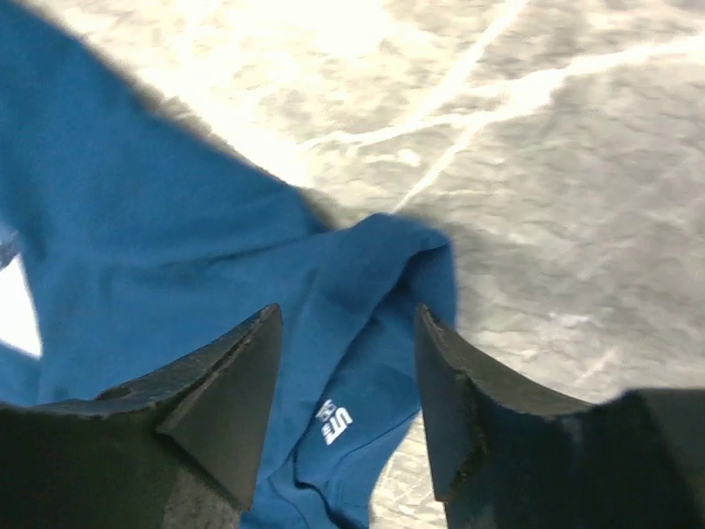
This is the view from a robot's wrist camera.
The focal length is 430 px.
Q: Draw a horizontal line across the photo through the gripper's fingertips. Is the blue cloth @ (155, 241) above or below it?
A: Above.
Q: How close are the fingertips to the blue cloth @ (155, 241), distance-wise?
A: 11.2 cm.
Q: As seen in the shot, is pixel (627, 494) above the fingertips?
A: No.
